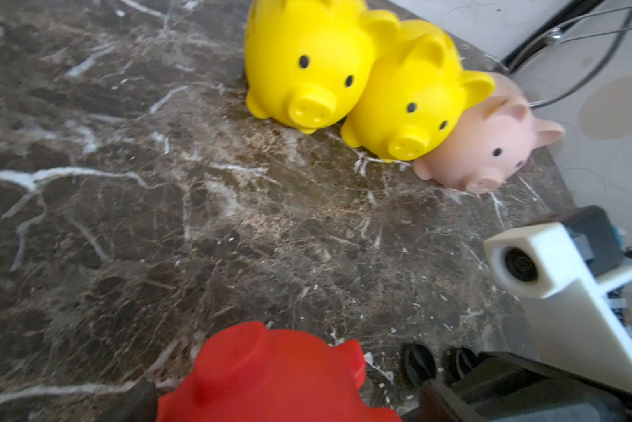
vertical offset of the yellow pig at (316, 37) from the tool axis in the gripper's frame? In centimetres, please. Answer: up 11.7 cm
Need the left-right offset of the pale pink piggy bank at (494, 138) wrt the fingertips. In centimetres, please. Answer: right 19.3 cm
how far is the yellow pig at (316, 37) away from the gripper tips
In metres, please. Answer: 0.195 m
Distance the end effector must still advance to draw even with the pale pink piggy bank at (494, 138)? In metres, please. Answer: 0.206 m
